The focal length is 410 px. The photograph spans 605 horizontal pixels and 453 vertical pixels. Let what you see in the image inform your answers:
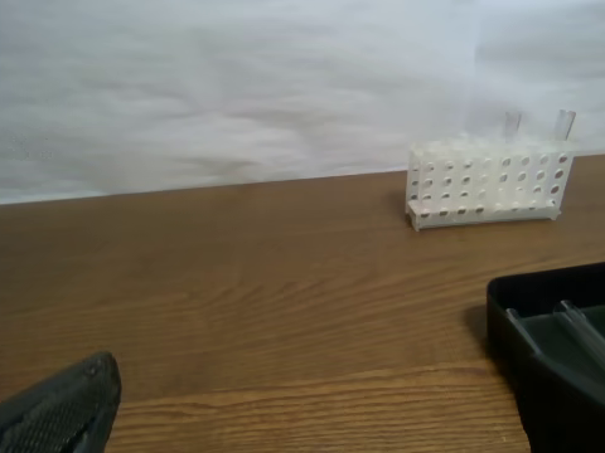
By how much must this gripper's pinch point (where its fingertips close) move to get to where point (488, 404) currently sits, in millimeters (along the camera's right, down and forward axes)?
(126, 88, 183)

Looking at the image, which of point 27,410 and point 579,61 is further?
point 579,61

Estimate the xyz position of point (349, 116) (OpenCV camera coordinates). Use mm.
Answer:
(70, -162, 598)

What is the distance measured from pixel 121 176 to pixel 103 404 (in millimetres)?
589

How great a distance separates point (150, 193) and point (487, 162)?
477 mm

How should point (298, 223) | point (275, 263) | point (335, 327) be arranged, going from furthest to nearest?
point (298, 223) → point (275, 263) → point (335, 327)

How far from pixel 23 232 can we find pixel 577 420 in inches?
25.19

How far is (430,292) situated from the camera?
38.8 cm

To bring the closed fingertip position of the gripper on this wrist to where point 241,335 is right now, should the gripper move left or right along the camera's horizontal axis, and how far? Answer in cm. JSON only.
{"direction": "left", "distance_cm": 5.6}

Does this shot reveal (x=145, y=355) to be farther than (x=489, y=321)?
Yes

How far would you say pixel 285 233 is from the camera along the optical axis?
0.502m

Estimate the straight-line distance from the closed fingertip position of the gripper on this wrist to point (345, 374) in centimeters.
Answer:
23.0

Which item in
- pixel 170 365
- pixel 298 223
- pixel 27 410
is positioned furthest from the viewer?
pixel 298 223

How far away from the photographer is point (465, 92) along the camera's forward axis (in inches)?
23.27

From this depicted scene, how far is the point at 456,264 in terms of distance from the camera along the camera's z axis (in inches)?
16.58

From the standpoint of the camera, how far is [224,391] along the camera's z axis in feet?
1.004

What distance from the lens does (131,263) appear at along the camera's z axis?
1.530 feet

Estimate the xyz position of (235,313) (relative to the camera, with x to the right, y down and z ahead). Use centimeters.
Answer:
(-6.2, 8.1, 38.1)

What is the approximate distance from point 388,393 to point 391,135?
0.420 metres

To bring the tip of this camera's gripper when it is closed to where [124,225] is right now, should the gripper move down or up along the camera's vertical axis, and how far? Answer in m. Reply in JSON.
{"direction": "up", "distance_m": 0.037}

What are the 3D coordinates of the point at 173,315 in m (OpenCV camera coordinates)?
(-0.121, 0.083, 0.386)

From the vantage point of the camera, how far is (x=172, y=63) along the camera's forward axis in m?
0.552

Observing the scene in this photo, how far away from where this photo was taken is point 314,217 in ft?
1.749

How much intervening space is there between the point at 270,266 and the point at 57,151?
0.388 m

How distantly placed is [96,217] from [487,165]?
0.512 metres

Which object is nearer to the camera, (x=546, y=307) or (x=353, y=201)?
(x=546, y=307)

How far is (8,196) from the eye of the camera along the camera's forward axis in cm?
63.0
